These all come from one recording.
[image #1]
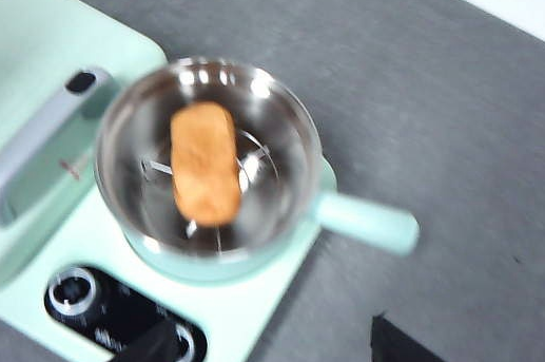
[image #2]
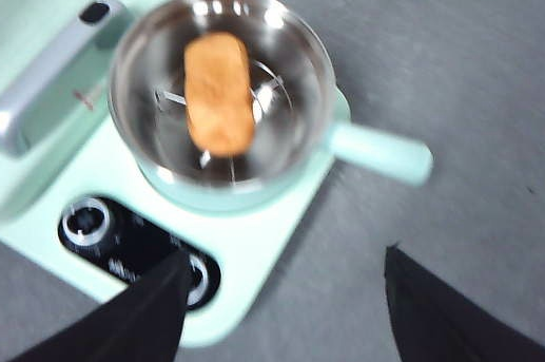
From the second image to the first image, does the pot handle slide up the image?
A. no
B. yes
A

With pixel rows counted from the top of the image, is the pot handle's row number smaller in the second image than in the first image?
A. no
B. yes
B

